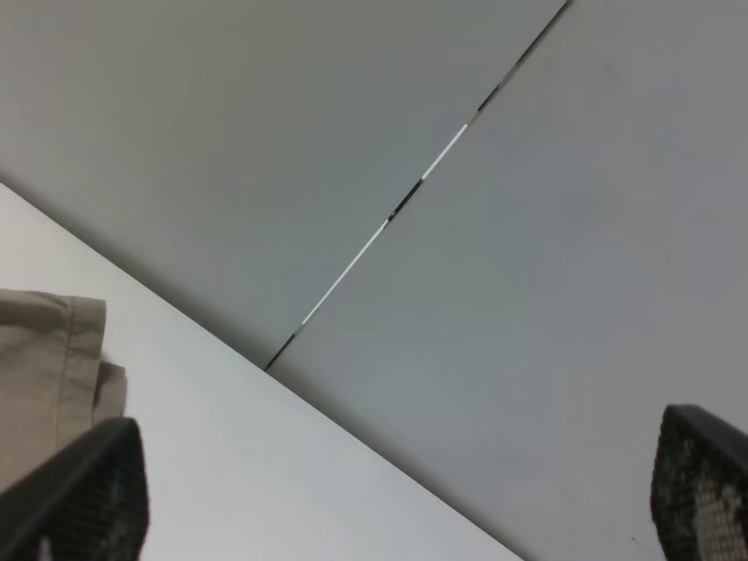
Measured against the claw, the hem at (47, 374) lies left.
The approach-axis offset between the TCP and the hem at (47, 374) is 0.320 metres.
